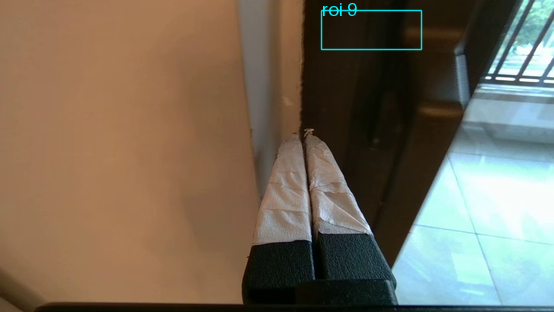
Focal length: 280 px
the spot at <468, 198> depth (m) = 1.50
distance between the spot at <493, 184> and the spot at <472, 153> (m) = 0.25
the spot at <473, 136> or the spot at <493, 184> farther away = spot at <473, 136>
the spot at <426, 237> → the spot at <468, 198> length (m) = 0.39
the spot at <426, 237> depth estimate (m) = 1.34
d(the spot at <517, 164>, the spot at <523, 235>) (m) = 0.52
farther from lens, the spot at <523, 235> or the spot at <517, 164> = spot at <517, 164>
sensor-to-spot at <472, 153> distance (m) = 1.72
